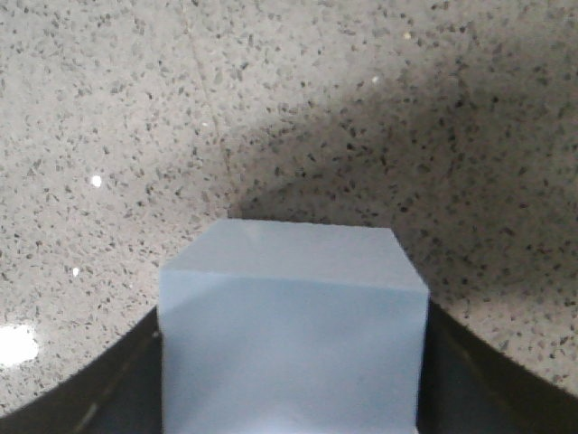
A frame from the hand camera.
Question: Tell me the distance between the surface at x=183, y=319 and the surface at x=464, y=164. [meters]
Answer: 0.100 m

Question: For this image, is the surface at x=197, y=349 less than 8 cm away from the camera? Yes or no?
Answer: No

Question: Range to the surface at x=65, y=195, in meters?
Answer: 0.172 m

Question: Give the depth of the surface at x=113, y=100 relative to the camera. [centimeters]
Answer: 16.2 cm

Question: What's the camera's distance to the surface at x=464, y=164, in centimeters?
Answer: 14.5 cm

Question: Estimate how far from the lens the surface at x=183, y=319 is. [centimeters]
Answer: 10.2 cm

